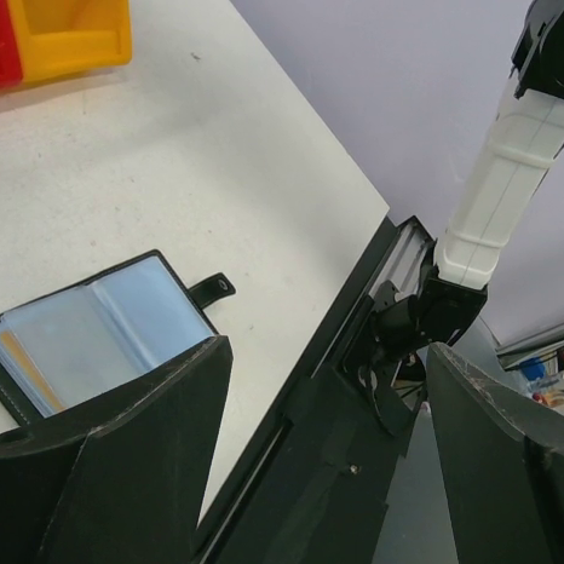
Query: If the frame stays fixed, which way must the picture move to put the yellow bin at pixel (67, 36) in the centre, left or right?
Result: Right.
Query: Would a gripper starting at the left edge of the image have less or more risk of hitting the yellow bin at pixel (67, 36) than one at the right edge?
Result: More.
